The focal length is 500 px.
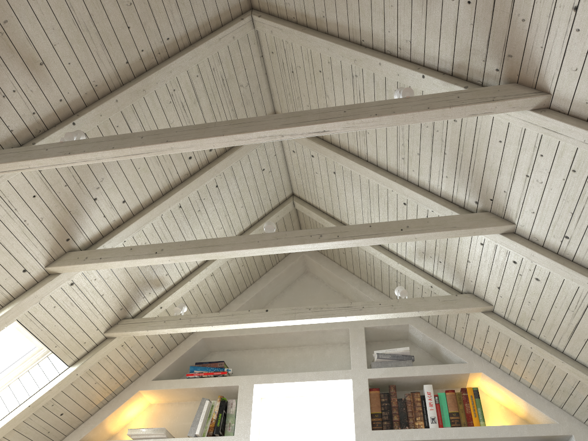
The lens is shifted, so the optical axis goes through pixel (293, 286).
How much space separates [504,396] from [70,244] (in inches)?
97.5

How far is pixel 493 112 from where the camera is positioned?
165cm

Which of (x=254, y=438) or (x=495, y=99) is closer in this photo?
(x=495, y=99)

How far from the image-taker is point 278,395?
323 centimetres

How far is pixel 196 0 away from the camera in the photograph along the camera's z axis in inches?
86.0

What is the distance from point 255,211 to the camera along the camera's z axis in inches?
125

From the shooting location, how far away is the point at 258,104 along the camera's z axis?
8.96 ft

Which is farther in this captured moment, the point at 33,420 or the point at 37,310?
the point at 33,420

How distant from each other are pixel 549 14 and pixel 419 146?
0.78 m

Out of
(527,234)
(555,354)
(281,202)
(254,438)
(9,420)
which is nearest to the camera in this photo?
(527,234)

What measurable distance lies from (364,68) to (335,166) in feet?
2.43

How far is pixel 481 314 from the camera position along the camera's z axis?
8.55 ft

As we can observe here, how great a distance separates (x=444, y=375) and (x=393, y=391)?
1.03 feet

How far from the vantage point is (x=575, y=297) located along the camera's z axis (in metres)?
2.10

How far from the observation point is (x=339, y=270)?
3.52 meters

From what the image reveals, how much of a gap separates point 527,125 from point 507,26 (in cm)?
32

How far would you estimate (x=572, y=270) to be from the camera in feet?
6.44

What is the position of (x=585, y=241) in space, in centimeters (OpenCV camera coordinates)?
(109, -17, 188)

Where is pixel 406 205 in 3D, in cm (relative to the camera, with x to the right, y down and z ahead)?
(56, -40, 253)

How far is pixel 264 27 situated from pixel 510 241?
4.84 feet

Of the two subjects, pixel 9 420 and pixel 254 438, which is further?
pixel 254 438

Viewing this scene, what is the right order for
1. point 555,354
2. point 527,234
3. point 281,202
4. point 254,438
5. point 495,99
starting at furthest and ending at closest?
point 281,202 > point 254,438 > point 555,354 > point 527,234 > point 495,99

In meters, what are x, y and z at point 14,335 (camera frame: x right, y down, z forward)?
(-1.53, 0.27, 2.76)
